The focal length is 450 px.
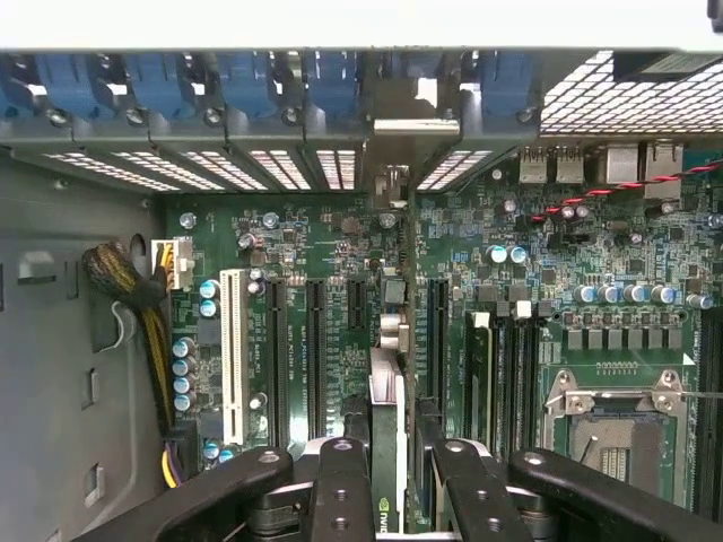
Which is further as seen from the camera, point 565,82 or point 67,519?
point 67,519

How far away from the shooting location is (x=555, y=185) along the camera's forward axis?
223 mm

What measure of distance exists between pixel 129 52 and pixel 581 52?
78 mm

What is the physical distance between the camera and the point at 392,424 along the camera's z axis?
0.137 metres

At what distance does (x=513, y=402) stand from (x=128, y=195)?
210mm

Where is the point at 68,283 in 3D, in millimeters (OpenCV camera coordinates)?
(-104, 3, 157)

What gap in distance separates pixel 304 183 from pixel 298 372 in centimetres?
9.6

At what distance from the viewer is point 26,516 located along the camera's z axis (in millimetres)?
137

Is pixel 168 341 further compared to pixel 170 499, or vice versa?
pixel 168 341

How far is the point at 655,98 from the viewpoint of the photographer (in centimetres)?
14.1

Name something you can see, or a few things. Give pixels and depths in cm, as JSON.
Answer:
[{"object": "motherboard", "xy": [588, 283], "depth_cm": 22.7}, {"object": "gpu", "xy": [384, 434], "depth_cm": 13.6}]

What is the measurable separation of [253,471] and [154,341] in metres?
0.139

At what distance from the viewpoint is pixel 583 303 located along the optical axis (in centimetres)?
22.7

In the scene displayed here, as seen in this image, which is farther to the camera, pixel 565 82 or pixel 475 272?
pixel 475 272

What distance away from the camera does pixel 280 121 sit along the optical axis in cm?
11.5

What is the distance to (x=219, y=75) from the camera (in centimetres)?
9.9

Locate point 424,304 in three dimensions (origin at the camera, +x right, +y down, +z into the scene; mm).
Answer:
(32, 14, 225)

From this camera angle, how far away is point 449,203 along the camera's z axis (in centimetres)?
22.4
